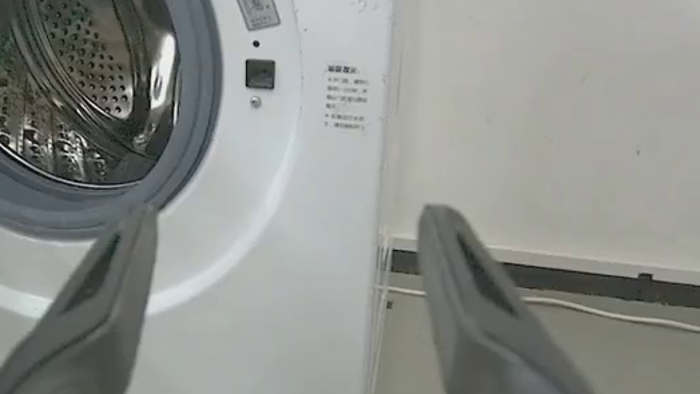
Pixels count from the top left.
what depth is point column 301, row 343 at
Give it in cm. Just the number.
56.5
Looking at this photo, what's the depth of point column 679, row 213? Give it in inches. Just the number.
40.8
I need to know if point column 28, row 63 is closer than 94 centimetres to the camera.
Yes
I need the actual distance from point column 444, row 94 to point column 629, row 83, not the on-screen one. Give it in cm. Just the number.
25.3
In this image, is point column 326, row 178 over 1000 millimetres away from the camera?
No
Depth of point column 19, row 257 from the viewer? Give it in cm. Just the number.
59.3
